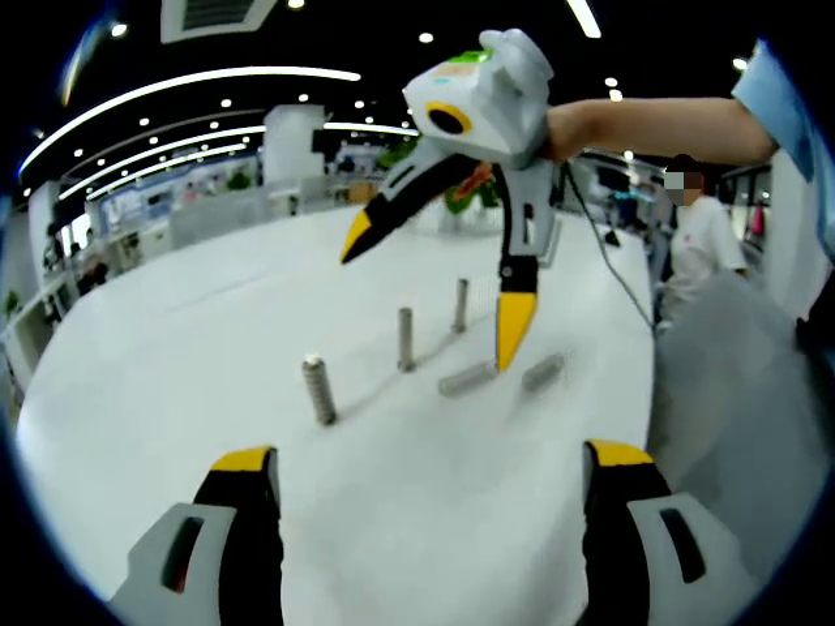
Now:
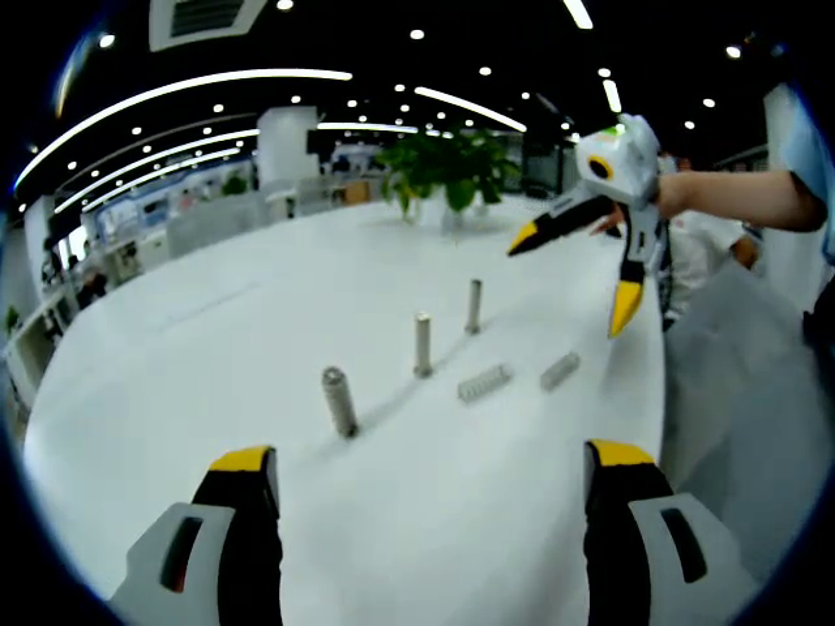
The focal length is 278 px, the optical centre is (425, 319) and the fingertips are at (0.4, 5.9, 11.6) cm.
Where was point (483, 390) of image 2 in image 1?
[465, 386]
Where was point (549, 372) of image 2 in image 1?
[532, 371]
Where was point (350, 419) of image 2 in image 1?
[329, 407]
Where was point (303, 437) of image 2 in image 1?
[287, 428]
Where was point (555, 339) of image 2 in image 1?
[541, 340]
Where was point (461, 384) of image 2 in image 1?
[442, 379]
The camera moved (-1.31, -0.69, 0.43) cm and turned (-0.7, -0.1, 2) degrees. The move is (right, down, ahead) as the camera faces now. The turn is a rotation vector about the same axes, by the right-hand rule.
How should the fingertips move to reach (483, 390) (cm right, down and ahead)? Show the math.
In image 1: (465, 386)
Lens distortion: too large to triangulate
Depth by eye ≈ 22.1 cm
Right of the camera ≈ 4.8 cm
Down from the camera ≈ 5.9 cm
Offset = (right, down, depth) - fingertips = (4.8, 5.9, 22.1) - (0.4, 5.9, 11.6) = (4.4, 0.0, 10.5) cm
Between the fingers? no
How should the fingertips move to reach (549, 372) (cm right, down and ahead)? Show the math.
In image 1: (532, 371)
Lens distortion: too large to triangulate
Depth by eye ≈ 22.1 cm
Right of the camera ≈ 10.7 cm
Down from the camera ≈ 4.6 cm
Offset = (right, down, depth) - fingertips = (10.7, 4.6, 22.1) - (0.4, 5.9, 11.6) = (10.3, -1.3, 10.5) cm
Between the fingers? no
